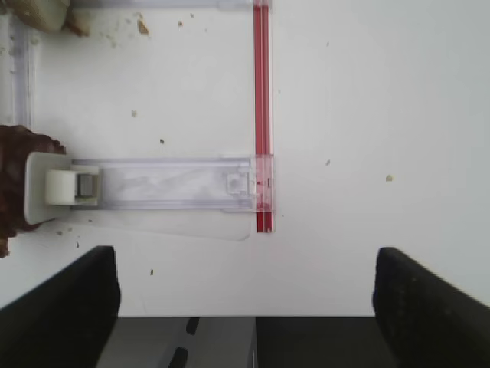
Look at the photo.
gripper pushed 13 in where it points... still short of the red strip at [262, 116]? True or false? False.
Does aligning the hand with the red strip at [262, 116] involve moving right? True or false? True.
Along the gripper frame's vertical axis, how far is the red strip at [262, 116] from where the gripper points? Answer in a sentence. From the hand camera's perspective, the red strip at [262, 116] is offset from the gripper centerline by 0.6 in up.
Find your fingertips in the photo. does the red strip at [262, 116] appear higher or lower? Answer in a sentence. The red strip at [262, 116] is higher in the photo.
